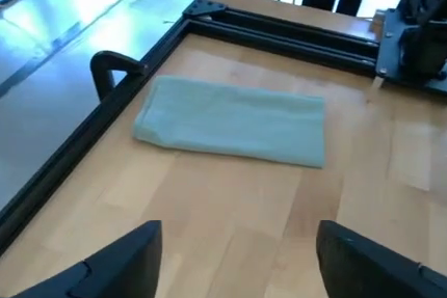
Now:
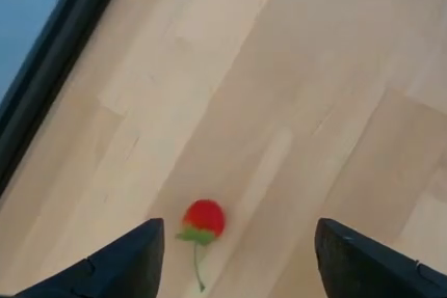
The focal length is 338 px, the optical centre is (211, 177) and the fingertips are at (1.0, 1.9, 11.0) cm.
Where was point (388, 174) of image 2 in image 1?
[244, 276]
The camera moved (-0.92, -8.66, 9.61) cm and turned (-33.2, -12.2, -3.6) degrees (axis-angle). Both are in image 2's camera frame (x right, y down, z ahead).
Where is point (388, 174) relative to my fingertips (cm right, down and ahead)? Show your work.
Same point in image 1: (244, 276)
Lens distortion: small
Corrected for the turn = (244, 276) rotated by (33.2, 12.2, 3.6) degrees = (321, 78)
Disparity in y = 78 - 174 = -96 px
Pixels from centre = 78 - 177 = -99 px
Depth = (focal length · move down - pixels from centre · move ahead) / disparity = (338 · (-8.66) - (-99) · 9.61) / (-96) = (-2927.08 - (-951.39)) / (-96) = -1975.69 / (-96) = 20.6 cm
Right of the camera = (x - centre x) · depth / focal length = (388 - 211) · 20.6 / 338 = 10.8 cm
Down from the camera = (y - centre y) · depth / focal length = (174 - 177) · 20.6 / 338 = -0.2 cm
Offset = (right, down, depth) - fingertips = (10.8, -0.2, 20.6) - (1.0, 1.9, 11.0) = (9.8, -2.1, 9.6) cm
Is that point where the fingertips would close? no
